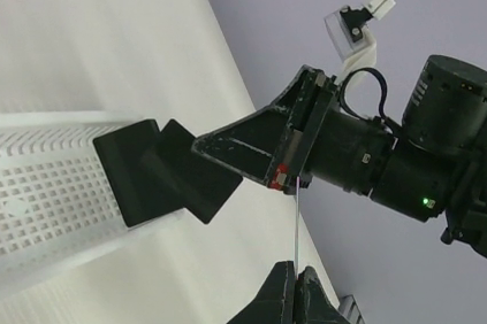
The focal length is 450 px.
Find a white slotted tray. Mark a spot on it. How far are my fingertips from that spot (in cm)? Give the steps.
Where the fingertips would meet: at (293, 277), depth ≈ 14.9 cm
White slotted tray: at (16, 206), depth ≈ 31.3 cm
Ahead = object depth − fingertip depth = 31.3 − 14.9 = 16.4 cm
Right of the fingertips ≈ -19.3 cm
Down from the fingertips ≈ -2.8 cm
Distance = √(ahead² + right² + down²) = √(16.4² + (-19.3)² + (-2.8)²) = 25.5 cm
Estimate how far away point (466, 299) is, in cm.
78.7
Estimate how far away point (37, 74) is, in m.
0.370
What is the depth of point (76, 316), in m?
0.330
